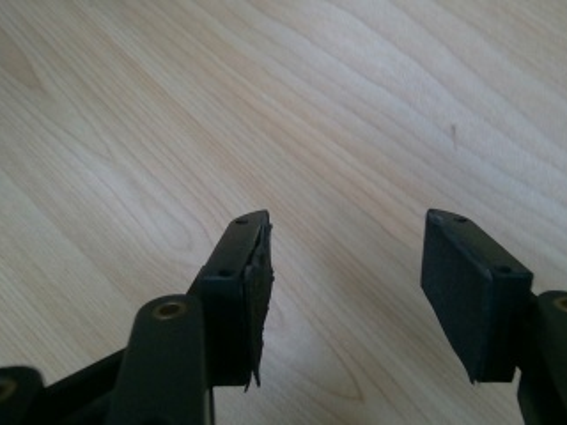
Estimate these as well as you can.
How far is the spot at pixel (x=121, y=94) from me, looking through this camera (centimetres)? Digits only.
Answer: 17.7
Is the spot at pixel (x=31, y=332) or is the spot at pixel (x=562, y=284) the farther one from the camera?
Answer: spot at pixel (x=31, y=332)
Compute the depth of the spot at pixel (x=123, y=62) in camera coordinates. Give it in centimetres. Digits only.
Answer: 17.9
Guess how far the spot at pixel (x=381, y=376) is from the lens. Give it in centimetres. Digits only.
Answer: 14.0
What's the straight distance from the spot at pixel (x=121, y=94) over to the spot at pixel (x=31, y=332) (centimetres)? Digits only.
Answer: 11.0
